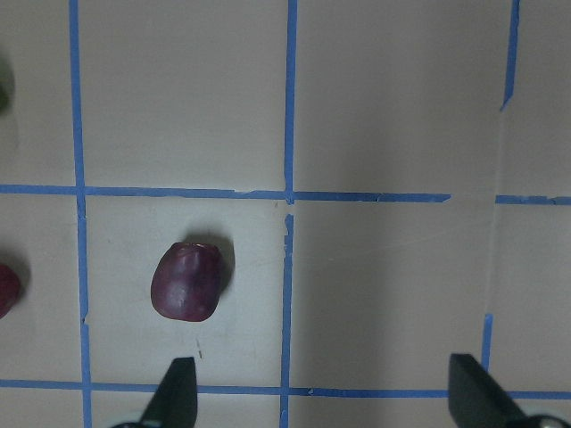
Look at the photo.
Query: Please tell me the depth of the surface at (485, 366) as seen from the camera. Report lengths in cm. Digits only.
Result: 49.7
Query: the depth at the surface at (288, 323) in cm? Digits only.
Result: 49.2
Query: Estimate how far the surface at (288, 323) lies from the surface at (326, 391) in the physical scene. Report lengths in cm. Digits only.
Result: 9.7
